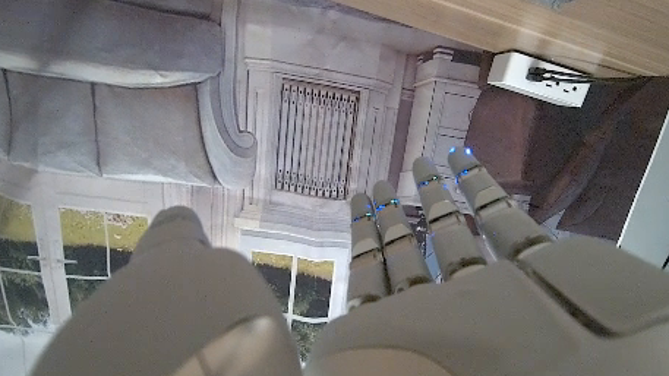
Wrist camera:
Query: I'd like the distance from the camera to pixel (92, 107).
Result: I'd say 58.8 centimeters.
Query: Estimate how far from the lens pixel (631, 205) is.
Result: The camera is 58.3 centimeters from pixel (631, 205).
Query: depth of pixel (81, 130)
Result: Roughly 59.8 centimeters from the viewpoint.
